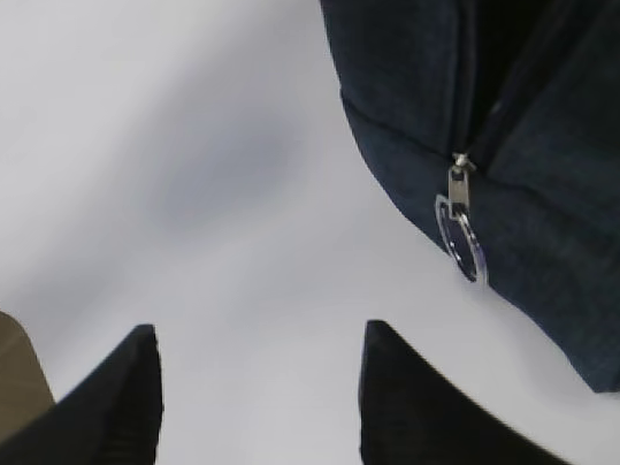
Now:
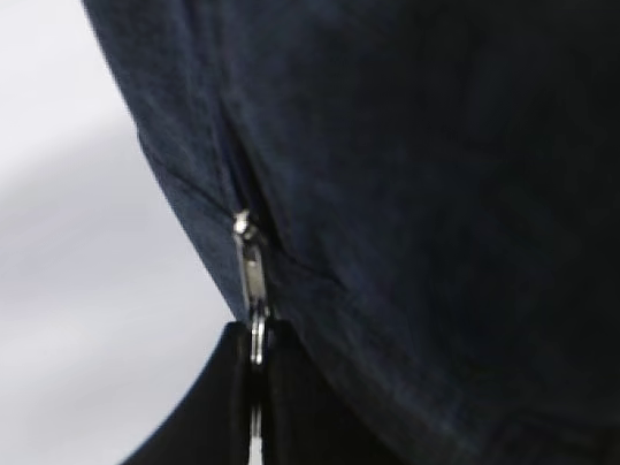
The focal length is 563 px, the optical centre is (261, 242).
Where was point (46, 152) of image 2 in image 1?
[142, 90]
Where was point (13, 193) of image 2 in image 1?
[131, 134]
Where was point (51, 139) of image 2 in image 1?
[140, 77]
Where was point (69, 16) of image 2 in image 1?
out of view
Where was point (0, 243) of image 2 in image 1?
[143, 179]
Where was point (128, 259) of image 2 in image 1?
[259, 171]
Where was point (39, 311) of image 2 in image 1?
[205, 227]
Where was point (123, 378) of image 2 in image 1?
[295, 261]
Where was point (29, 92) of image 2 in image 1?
[95, 33]
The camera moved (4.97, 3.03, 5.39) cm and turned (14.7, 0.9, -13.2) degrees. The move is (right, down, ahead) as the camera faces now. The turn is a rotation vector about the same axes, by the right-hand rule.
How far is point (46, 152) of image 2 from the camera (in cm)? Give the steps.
In image 1: (142, 90)
Lens distortion: small
With the camera's turn undone = (142, 90) rotated by (-14.7, -0.9, 13.2) degrees = (158, 214)
Parallax in x = 158 - 46 = 112 px
Pixels from centre = 158 - 261 = -103 px
Depth = (focal length * move right - pixels from centre * move ahead) / parallax = (563 * 4.97 - (-103) * 5.39) / 112 = (2798.11 - (-555.17)) / 112 = 3353.28 / 112 = 29.9 cm
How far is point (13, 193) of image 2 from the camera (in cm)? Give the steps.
In image 1: (131, 134)
Lens distortion: small
With the camera's turn undone = (131, 134) rotated by (-14.7, -0.9, 13.2) degrees = (136, 251)
Parallax in x = 136 - 13 = 123 px
Pixels from centre = 136 - 261 = -125 px
Depth = (focal length * move right - pixels from centre * move ahead) / parallax = (563 * 4.97 - (-125) * 5.39) / 123 = (2798.11 - (-673.75)) / 123 = 3471.86 / 123 = 28.2 cm
